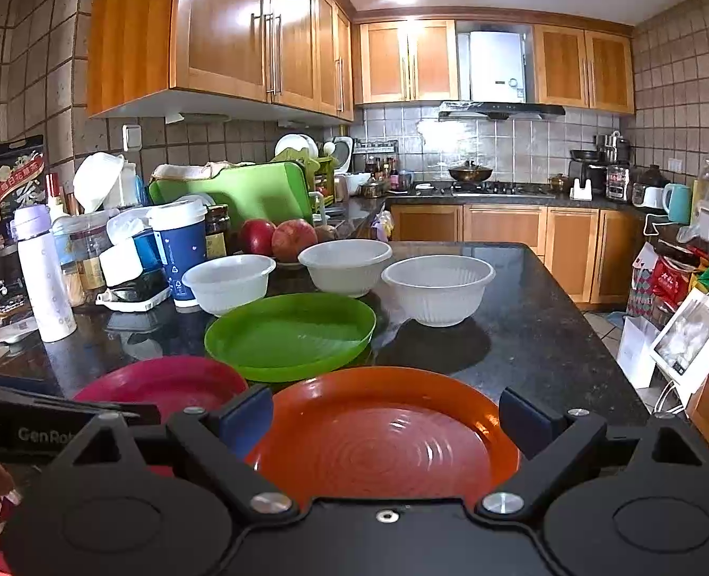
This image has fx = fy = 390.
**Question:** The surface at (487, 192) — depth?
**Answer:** About 2.64 m

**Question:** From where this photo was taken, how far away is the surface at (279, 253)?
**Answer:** About 0.66 m

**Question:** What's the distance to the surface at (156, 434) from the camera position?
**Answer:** About 0.08 m

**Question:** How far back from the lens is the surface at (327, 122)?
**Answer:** About 2.59 m

